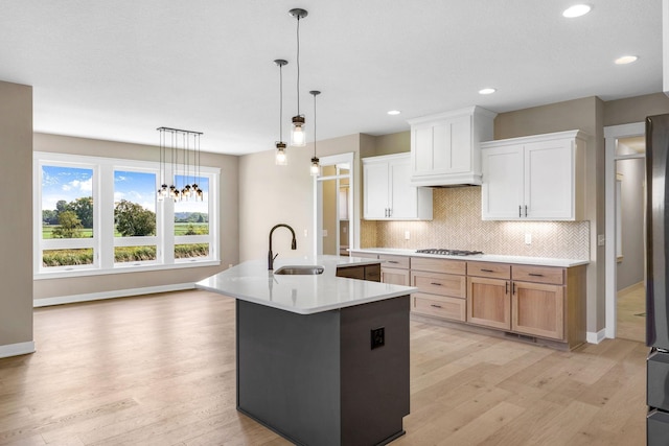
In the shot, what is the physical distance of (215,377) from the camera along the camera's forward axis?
3572mm

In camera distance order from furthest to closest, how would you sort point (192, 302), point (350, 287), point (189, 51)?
1. point (192, 302)
2. point (189, 51)
3. point (350, 287)

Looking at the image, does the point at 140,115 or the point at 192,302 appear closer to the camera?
the point at 140,115

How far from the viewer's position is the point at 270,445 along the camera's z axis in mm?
2494

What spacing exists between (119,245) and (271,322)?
565 centimetres

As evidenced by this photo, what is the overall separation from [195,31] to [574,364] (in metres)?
4.22

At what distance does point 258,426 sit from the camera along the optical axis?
2736 millimetres

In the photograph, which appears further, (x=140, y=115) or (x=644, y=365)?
(x=140, y=115)

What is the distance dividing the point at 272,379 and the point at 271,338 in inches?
10.0

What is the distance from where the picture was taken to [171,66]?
12.1 ft

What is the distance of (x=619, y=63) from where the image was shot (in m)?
3.62

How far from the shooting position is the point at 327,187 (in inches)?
314

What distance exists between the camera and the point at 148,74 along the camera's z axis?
153 inches

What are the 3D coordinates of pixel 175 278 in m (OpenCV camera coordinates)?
(-2.93, 1.02, 7.90)

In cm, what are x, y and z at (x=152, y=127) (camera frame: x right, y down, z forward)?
(-263, -137, 618)

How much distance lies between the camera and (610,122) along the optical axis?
15.5 ft

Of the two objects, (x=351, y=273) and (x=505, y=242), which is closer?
(x=351, y=273)

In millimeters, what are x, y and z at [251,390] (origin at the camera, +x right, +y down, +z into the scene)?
(-554, 1115, 2861)

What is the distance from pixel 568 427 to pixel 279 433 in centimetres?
182

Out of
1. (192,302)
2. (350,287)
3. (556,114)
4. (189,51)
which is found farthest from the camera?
(192,302)

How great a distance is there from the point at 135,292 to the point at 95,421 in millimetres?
4988

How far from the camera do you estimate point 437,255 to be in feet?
17.2

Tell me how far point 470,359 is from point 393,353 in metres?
1.82
